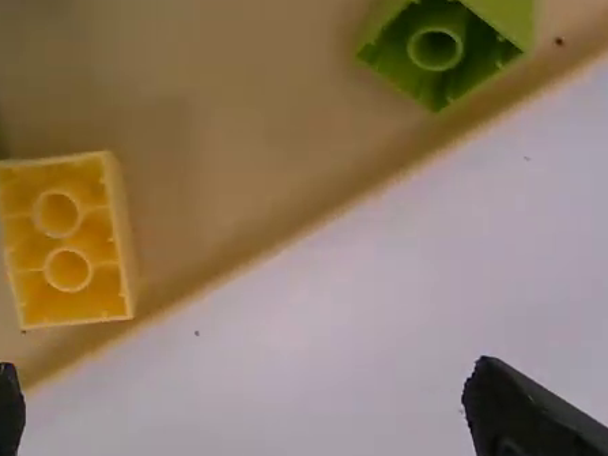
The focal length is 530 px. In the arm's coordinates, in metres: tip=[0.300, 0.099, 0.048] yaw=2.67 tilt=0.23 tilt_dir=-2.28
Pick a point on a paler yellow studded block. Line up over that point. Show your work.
Paler yellow studded block: at (60, 207)
Where the gripper would land: (221, 250)
Offset right in the picture ≈ -0.045 m
Offset up in the picture ≈ 0.020 m
Picture right, in the arm's axes = (cos(yaw), sin(yaw)) = (cos(2.67), sin(2.67)) = (-0.891, 0.454)
Picture up, in the arm's axes = (-sin(yaw), cos(yaw)) = (-0.454, -0.891)
Move = offset right · picture right + offset up · picture up = -0.045 · (-0.891, 0.454) + 0.020 · (-0.454, -0.891) = (0.031, -0.038) m
Target = tip + move = (0.300, 0.099) + (0.031, -0.038) = (0.331, 0.061) m
Distance to move = √(0.031² + (-0.038)²) = 0.049 m
Already lined up (within 0.02 m)? 0.049 ≥ 0.02, so no
